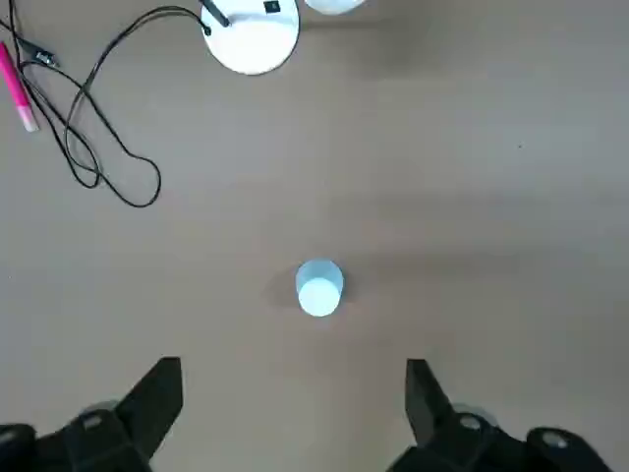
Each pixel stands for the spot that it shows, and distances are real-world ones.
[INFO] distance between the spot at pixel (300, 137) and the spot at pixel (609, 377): 0.649 m
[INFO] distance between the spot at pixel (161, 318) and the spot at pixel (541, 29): 0.725 m
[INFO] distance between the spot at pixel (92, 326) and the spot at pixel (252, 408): 0.301 m
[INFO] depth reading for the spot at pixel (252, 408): 0.655 m
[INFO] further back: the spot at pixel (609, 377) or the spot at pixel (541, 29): The spot at pixel (609, 377)
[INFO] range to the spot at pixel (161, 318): 0.627 m
